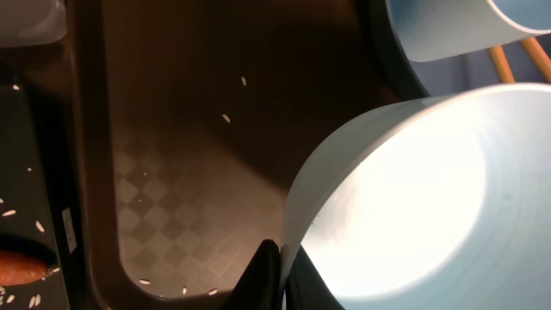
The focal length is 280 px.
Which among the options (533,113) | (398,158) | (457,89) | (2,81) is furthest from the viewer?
(457,89)

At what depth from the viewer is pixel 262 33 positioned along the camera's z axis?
0.614 ft

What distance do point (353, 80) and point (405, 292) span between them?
0.457 ft

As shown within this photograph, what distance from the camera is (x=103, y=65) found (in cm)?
16.5

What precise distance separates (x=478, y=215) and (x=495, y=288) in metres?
0.03

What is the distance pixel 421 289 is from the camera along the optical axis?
12.9 centimetres

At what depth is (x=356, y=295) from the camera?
0.414ft

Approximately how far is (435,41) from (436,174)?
9.8cm

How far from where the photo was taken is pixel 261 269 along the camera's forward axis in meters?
0.07

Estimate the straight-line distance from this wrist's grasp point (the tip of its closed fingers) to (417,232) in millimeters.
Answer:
72

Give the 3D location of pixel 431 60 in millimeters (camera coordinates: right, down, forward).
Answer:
(120, -74, 216)

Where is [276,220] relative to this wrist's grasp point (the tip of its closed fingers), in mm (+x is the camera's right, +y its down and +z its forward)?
(0, 11, 97)

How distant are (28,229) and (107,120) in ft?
0.25

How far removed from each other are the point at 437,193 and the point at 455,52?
0.10 metres

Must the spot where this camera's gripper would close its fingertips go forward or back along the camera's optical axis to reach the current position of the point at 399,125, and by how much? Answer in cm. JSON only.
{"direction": "back", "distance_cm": 3.1}

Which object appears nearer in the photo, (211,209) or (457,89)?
(211,209)

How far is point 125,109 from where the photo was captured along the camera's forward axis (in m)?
0.17

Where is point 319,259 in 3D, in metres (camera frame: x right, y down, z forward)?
(0.018, 0.044, 0.118)

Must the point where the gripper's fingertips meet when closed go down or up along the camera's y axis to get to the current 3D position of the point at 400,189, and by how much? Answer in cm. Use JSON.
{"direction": "up", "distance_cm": 1.9}

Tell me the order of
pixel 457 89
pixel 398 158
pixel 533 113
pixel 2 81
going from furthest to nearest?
pixel 457 89
pixel 2 81
pixel 398 158
pixel 533 113

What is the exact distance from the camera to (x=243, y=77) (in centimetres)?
18.5

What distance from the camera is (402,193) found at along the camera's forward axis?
0.12 meters

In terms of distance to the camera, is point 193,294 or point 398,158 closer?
point 398,158

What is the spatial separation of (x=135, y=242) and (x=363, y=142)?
0.525 ft

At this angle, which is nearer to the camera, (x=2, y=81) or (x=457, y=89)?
(x=2, y=81)

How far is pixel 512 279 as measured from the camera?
11.4 cm

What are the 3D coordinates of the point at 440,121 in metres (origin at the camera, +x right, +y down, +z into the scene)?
(0.060, -0.012, 0.102)
